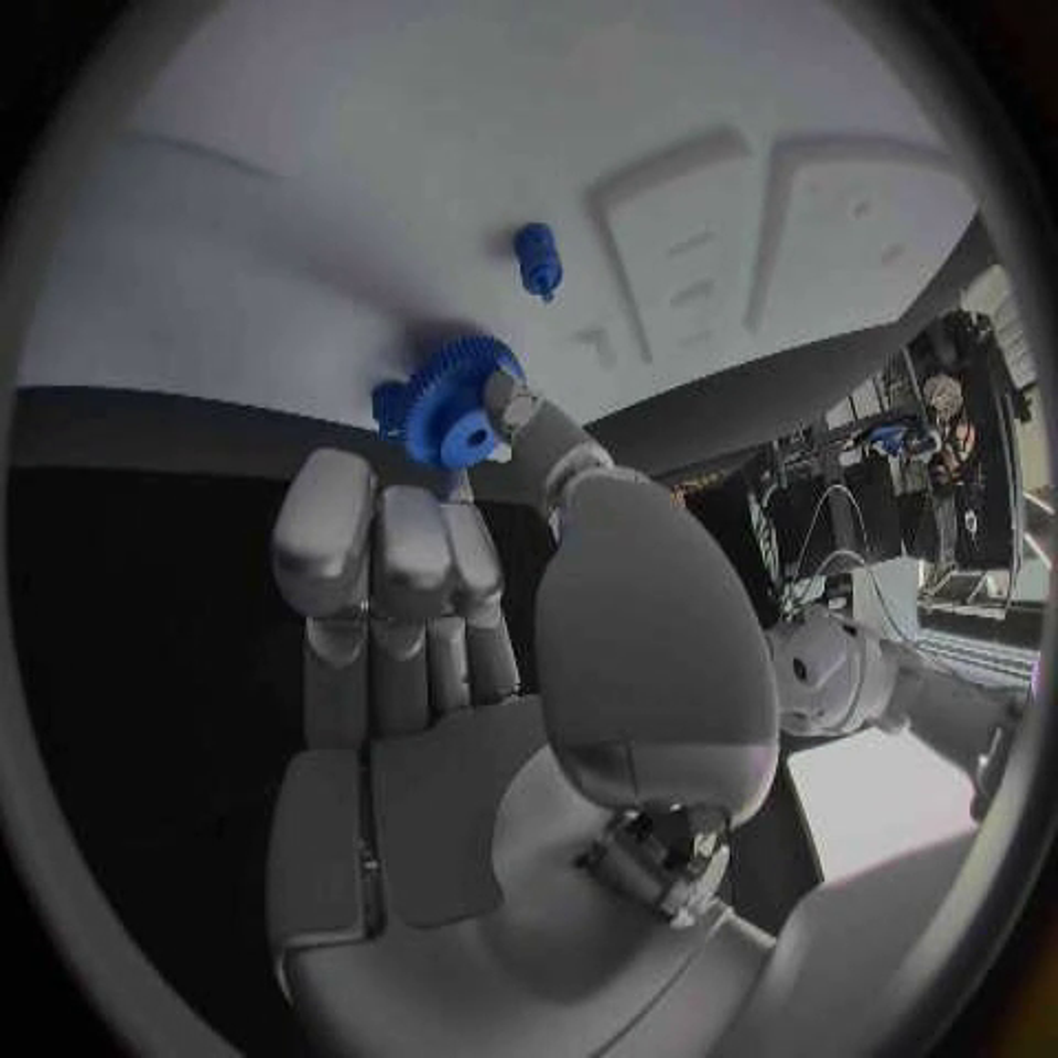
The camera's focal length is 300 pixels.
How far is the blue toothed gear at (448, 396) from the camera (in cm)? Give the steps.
Actual size ≈ 4.7 cm
Edge pixels: (426, 361), (486, 456)
Apparent size = sqrt((486 - 426)^2 + (456 - 361)^2) = 112 px
Distance = focal length * actual size / apparent size = 300 * 4.7 / 112 = 12.6 cm
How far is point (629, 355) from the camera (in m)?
0.157
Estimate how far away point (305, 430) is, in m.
0.160
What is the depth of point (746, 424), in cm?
33.9
